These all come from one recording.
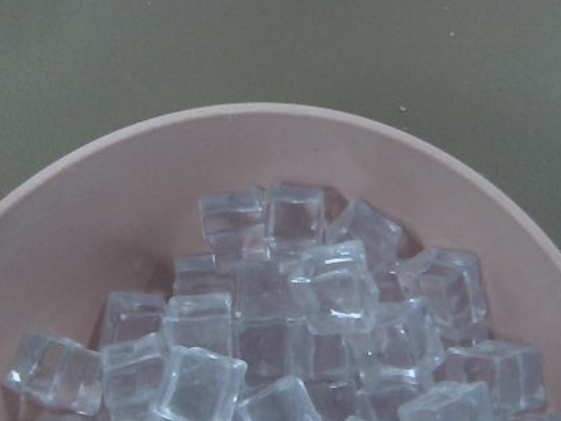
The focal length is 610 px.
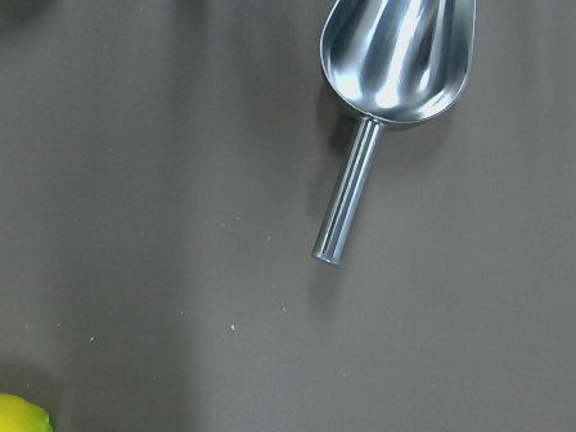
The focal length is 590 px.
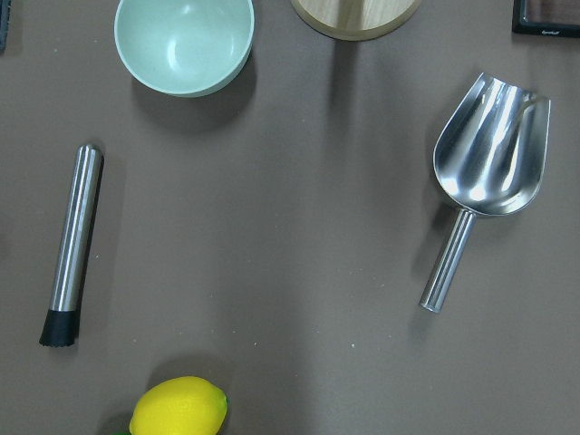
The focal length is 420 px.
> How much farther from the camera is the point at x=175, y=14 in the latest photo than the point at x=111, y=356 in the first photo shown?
23.3 cm
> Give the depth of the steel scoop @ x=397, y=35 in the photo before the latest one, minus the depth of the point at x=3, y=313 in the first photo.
20.5 cm
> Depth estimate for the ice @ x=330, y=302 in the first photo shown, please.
20.0 cm
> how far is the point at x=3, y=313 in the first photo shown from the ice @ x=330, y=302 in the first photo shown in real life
10.1 cm
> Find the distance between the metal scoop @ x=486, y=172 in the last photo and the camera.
39.1 cm
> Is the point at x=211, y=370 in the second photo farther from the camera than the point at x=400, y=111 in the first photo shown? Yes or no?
yes
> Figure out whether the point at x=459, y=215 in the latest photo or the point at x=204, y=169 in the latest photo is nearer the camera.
the point at x=459, y=215 in the latest photo
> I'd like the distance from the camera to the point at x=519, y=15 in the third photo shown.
41.3 cm
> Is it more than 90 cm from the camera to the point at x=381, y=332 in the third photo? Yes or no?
no
